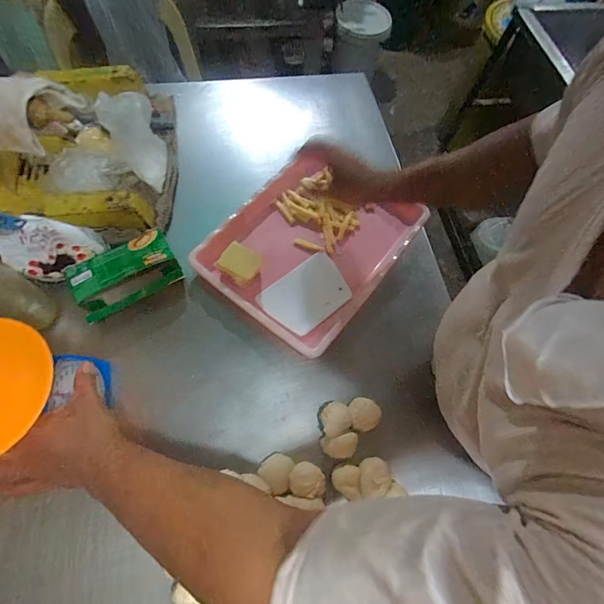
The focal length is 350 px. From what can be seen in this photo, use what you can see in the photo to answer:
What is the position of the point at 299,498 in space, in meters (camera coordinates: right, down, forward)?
(-0.003, 0.262, 0.469)

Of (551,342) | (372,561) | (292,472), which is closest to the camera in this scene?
(551,342)

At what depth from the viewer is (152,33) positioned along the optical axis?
3.765 ft

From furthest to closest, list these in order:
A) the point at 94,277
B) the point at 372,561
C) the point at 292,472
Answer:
the point at 94,277 > the point at 292,472 > the point at 372,561

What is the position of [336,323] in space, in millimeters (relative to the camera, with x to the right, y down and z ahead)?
(56, 35, 578)

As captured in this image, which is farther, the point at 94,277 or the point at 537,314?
the point at 94,277

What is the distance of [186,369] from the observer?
550 mm

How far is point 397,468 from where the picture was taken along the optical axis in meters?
0.507

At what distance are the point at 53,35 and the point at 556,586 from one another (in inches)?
56.86

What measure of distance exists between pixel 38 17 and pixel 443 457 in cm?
137.1

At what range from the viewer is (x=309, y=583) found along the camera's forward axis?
0.216 m

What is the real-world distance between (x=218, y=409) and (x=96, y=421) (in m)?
0.175

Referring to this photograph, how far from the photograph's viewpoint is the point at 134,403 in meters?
0.511

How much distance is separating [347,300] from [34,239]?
476 millimetres

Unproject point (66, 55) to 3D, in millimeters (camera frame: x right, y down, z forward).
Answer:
(-720, -751, 1075)

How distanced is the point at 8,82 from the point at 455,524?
58.3 centimetres

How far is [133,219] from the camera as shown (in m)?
0.589

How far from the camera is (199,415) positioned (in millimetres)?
517

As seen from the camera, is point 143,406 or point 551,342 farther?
point 143,406

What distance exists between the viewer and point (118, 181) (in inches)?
24.74

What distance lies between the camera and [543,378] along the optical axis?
160mm

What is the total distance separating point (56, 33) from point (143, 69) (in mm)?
313
